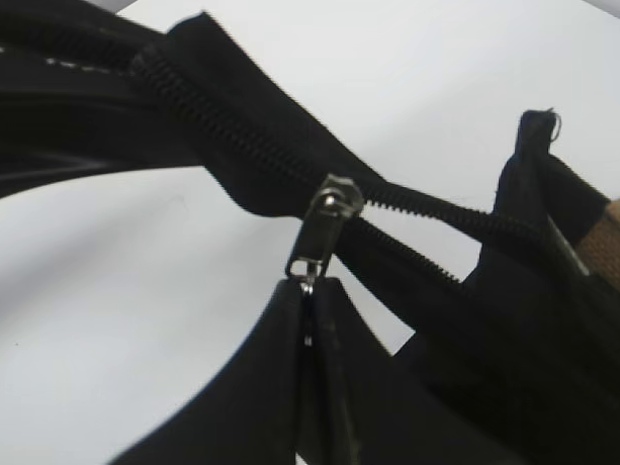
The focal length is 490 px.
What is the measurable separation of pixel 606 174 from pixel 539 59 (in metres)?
0.112

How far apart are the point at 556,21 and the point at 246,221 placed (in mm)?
291

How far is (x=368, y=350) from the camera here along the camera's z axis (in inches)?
3.41

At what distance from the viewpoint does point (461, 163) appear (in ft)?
1.136

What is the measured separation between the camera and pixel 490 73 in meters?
0.379

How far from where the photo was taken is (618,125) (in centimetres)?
32.7

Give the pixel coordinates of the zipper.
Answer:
(242, 135)

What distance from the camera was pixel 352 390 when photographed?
75 mm

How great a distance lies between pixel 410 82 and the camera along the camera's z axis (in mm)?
397

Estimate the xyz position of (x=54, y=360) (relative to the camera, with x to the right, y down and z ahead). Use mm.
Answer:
(-181, 91, 360)

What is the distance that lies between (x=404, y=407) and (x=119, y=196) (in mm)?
395

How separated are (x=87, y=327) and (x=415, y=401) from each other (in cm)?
34.4

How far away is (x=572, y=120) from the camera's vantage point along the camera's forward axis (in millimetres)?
339

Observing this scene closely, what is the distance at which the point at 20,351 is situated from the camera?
37.1cm

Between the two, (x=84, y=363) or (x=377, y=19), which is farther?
(x=377, y=19)

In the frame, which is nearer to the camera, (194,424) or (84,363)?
(194,424)

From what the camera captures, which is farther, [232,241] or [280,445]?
[232,241]

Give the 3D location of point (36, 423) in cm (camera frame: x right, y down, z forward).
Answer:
(-18.2, 12.7, 33.9)
